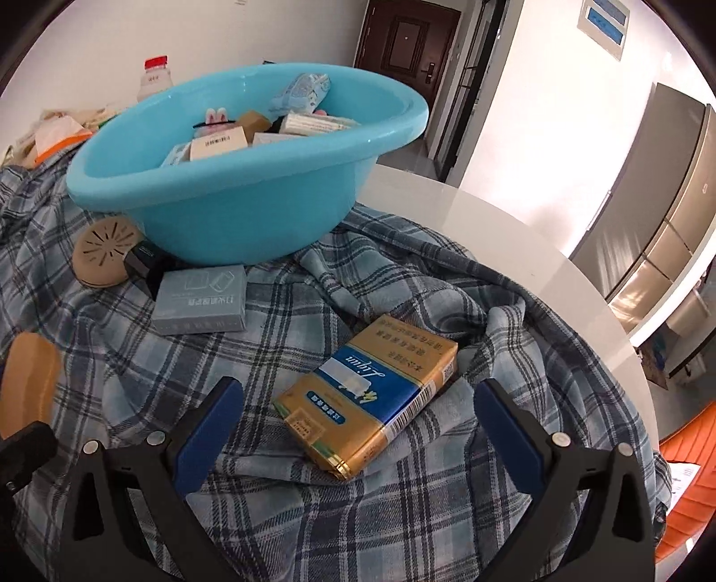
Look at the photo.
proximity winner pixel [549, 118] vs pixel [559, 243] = pixel [549, 118]
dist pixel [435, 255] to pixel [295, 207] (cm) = 12.0
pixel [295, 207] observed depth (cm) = 15.4
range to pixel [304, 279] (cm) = 19.4
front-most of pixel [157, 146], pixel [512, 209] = pixel [157, 146]
